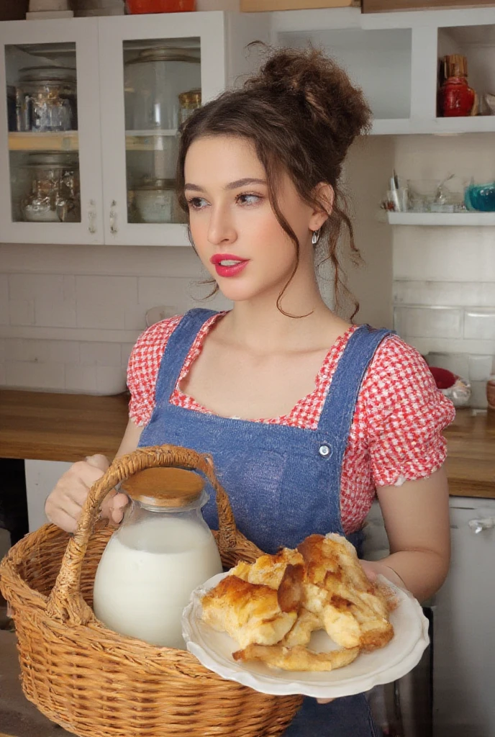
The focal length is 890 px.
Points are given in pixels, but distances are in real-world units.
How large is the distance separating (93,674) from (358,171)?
2170mm

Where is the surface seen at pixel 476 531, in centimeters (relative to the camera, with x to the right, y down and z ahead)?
(57, 41, 222)

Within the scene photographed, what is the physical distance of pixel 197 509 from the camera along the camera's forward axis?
0.97 meters

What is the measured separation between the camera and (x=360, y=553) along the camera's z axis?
1.57m

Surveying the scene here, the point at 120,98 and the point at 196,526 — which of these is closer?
the point at 196,526

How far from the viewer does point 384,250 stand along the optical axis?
305cm

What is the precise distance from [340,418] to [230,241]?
0.31m

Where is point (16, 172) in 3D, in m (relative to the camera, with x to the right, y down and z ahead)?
(-0.76, -0.64, 2.91)

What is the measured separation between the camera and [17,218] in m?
2.92

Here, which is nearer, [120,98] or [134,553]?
[134,553]

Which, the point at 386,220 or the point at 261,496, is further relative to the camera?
the point at 386,220

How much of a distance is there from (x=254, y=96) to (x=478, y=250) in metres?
1.83

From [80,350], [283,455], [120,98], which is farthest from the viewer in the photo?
[80,350]

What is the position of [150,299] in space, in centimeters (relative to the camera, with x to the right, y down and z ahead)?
(-35, -24, 314)

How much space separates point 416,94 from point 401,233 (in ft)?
2.06

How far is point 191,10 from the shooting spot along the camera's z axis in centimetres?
272

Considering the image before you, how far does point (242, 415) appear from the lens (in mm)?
1414

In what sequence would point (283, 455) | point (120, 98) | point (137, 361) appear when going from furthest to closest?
point (120, 98)
point (137, 361)
point (283, 455)

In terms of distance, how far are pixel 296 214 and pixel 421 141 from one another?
1.83m

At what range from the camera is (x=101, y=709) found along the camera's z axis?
35.0 inches

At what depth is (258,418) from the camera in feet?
4.58

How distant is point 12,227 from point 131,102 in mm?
572

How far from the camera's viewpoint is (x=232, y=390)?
1.47 meters
